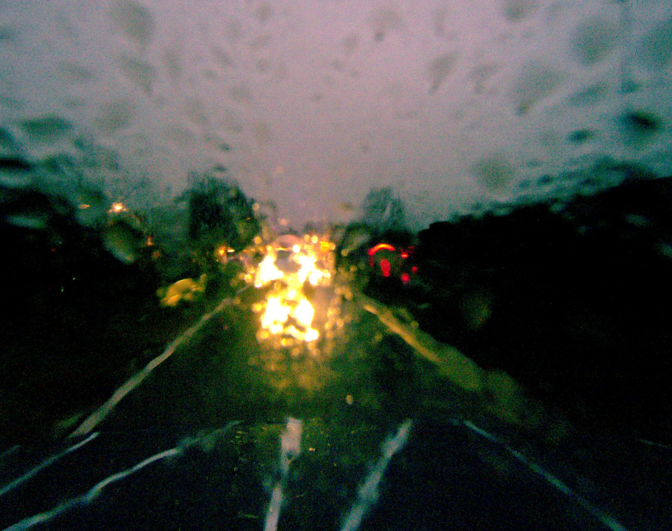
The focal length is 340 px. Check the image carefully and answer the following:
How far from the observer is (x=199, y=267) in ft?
47.5

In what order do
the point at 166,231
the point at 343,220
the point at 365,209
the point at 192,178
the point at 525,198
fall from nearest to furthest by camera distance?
the point at 166,231 → the point at 365,209 → the point at 525,198 → the point at 192,178 → the point at 343,220

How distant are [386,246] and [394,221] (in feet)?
2.75

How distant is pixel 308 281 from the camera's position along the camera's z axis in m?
12.6

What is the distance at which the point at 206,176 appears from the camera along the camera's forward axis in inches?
889

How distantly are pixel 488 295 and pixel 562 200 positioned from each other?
682cm

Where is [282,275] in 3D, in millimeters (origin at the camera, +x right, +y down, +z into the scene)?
(-1944, 347, 11916)

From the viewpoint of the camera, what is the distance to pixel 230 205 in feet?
70.0

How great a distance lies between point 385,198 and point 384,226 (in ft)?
3.75

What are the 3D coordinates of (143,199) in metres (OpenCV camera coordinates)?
(-10.38, -3.52, 16.82)

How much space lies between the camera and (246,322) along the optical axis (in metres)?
7.57

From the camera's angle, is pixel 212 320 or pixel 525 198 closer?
pixel 212 320

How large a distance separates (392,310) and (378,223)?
13.7ft

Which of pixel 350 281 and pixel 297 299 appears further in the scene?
pixel 350 281

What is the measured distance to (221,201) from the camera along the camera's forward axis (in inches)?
816

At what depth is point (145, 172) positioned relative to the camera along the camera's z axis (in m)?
15.0

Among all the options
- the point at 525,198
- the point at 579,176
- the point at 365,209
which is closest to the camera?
the point at 365,209

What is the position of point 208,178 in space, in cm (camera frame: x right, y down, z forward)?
(-904, -612, 2263)

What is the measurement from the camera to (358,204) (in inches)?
440

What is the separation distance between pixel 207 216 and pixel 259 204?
1470 cm

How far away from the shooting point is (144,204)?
14.6 meters

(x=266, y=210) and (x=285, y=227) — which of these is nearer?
(x=285, y=227)

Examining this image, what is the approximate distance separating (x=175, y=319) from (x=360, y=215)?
6.61 m
